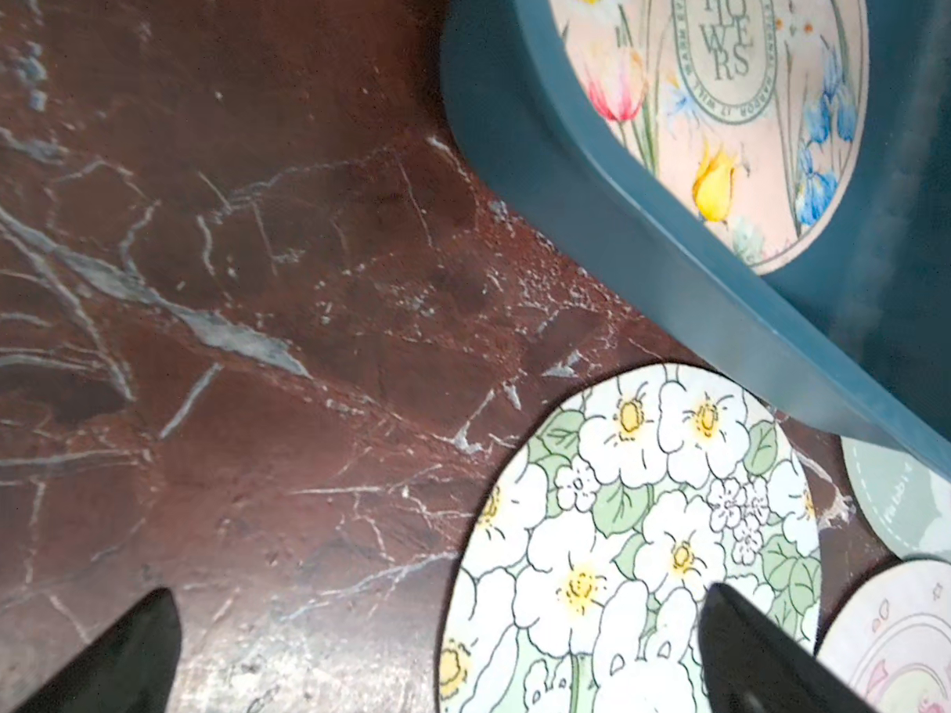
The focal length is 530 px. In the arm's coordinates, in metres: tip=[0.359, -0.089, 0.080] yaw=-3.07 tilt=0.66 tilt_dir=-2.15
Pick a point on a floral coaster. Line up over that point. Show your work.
Floral coaster: at (651, 498)
Going straight down, the gripper lands at: (345, 503)
Error right in the picture: about 0.114 m
Error up in the picture: about -0.011 m
Picture right, in the arm's axes = (cos(yaw), sin(yaw)) = (cos(-3.07), sin(-3.07)) = (-0.997, -0.072)
Picture up, in the arm's axes = (-sin(yaw), cos(yaw)) = (0.072, -0.997)
Move = error right * picture right + error up * picture up = 0.114 * (-0.997, -0.072) + (-0.011) * (0.072, -0.997) = (-0.114, 0.003) m
Goal = tip + move = (0.359, -0.089) + (-0.114, 0.003) = (0.245, -0.086) m
Length of the move = sqrt((-0.114)^2 + 0.003^2) = 0.114 m
Already lined up (within 0.02 m)? 0.114 >= 0.02, so no
